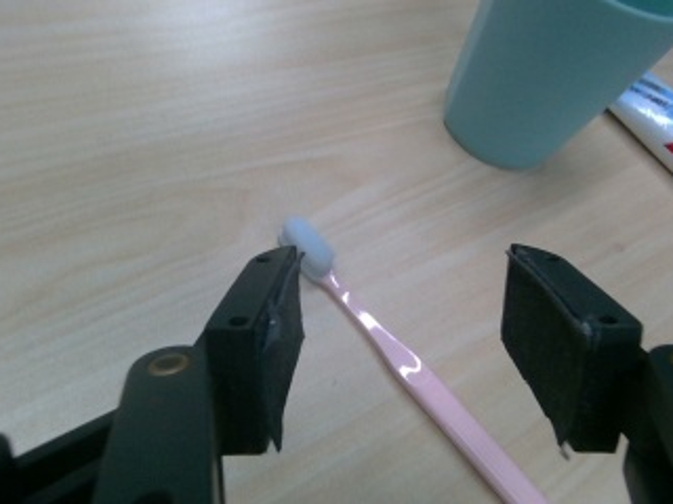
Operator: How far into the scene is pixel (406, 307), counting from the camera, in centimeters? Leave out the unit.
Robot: 19.6
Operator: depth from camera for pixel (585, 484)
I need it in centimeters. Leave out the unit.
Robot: 17.3
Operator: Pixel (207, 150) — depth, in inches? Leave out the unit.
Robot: 8.4
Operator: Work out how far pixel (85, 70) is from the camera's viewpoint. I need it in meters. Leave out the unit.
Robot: 0.220
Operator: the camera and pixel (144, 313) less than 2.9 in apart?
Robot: no
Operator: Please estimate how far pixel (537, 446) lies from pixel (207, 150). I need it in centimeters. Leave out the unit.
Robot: 19.0
